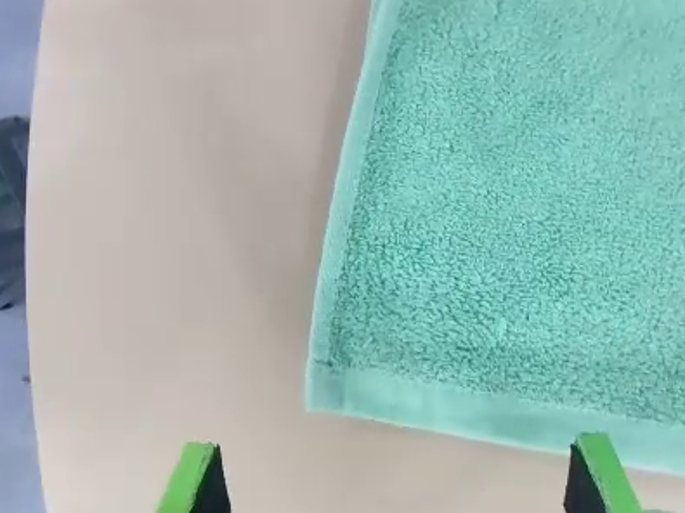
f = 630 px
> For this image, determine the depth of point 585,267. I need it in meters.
Maybe 0.207 m.
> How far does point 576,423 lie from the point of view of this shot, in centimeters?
Point 576,423 sits about 21.5 cm away.
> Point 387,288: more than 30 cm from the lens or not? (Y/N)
N
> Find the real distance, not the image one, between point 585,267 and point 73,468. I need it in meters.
0.238 m or so.
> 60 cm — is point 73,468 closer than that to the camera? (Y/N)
Y
